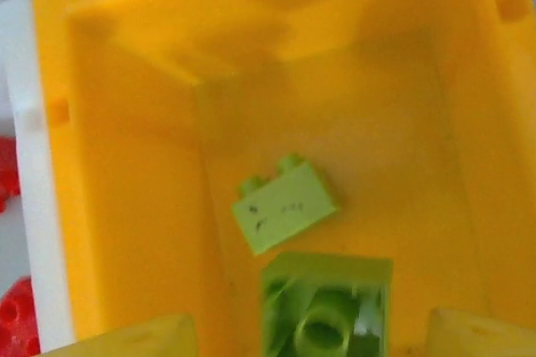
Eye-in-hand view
the orange bin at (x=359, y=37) up/down offset (gripper frame): up 4.4 centimeters
fingertip distance (the green lego at (x=273, y=209)): 5.8 centimeters
the orange bin side relative to gripper (left/right): right
